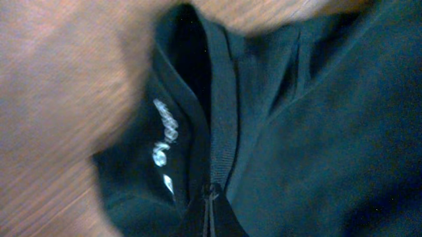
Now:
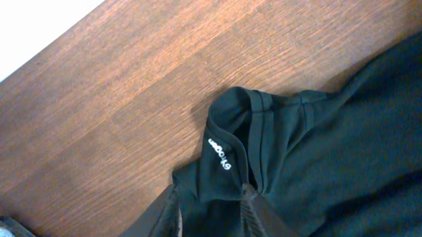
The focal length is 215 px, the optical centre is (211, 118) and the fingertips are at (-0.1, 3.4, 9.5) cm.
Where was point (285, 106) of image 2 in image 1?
[273, 46]
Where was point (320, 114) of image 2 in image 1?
[321, 67]
